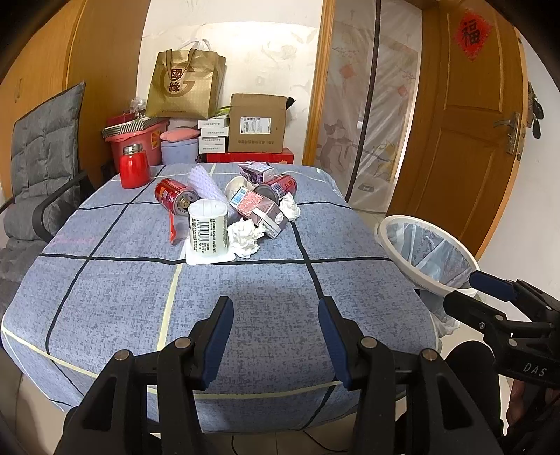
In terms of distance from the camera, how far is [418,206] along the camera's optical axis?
45.51 inches

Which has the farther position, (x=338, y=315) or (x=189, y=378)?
(x=338, y=315)

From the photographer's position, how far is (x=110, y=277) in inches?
7.99

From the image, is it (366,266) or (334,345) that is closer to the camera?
(334,345)

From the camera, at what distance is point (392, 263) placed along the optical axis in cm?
28.3

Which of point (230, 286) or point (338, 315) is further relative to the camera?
point (230, 286)

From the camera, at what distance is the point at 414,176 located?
3.970ft

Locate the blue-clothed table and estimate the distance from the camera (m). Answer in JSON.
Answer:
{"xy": [245, 315], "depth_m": 0.193}

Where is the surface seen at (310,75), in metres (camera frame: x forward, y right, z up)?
(0.818, 0.162, 0.842)

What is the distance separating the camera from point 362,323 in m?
0.194

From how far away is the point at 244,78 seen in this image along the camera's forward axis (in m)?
0.814

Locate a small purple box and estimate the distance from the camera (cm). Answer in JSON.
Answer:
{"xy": [255, 171], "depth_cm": 40.1}

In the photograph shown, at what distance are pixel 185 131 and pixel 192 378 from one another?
1.013m

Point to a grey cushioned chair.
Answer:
[38, 168]

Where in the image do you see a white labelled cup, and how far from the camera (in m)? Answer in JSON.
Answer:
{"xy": [208, 229], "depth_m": 0.229}

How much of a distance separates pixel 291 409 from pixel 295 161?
111.6 centimetres

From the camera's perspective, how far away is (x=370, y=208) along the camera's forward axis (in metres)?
1.626

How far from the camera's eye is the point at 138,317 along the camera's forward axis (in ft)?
0.560

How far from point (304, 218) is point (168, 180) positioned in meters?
0.249

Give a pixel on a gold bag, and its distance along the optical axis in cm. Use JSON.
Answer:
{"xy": [185, 85], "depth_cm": 61.8}

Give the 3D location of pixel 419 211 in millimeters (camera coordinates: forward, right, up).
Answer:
(1133, 896, 209)

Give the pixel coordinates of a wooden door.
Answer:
[472, 140]

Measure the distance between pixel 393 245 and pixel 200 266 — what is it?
1.342 feet
